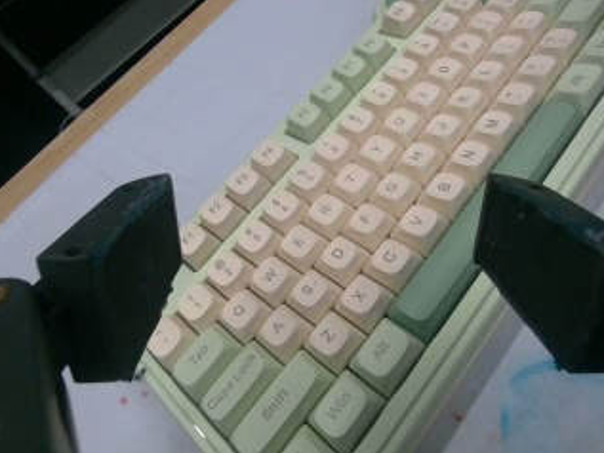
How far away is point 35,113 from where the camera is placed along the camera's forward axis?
147.4 cm

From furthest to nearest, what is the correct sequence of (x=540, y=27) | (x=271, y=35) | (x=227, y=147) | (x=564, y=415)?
(x=271, y=35)
(x=227, y=147)
(x=540, y=27)
(x=564, y=415)

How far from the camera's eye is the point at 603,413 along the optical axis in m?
0.13

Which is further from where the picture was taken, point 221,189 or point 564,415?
point 221,189

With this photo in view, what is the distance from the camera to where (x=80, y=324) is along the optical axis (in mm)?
72

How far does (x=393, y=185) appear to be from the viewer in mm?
175

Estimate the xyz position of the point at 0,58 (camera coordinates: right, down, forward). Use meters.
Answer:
(-0.972, -0.546, 1.336)

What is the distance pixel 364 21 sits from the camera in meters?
0.31

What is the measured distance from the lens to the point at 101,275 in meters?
0.07

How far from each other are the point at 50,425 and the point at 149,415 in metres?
0.16

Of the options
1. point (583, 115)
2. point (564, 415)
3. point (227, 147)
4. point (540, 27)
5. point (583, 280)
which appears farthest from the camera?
point (227, 147)

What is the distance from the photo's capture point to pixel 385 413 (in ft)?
0.45

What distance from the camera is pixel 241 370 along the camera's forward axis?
0.15m

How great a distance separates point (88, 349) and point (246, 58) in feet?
1.03

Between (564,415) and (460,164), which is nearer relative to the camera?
(564,415)

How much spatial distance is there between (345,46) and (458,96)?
0.447ft

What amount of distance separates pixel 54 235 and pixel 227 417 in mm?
226

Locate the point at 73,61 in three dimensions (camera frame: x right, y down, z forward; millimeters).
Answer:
(-803, -580, 1451)

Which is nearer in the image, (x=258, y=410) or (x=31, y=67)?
(x=258, y=410)

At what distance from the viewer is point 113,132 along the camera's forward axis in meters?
0.35

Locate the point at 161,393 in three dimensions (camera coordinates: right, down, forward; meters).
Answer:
(-0.057, 0.068, 0.167)
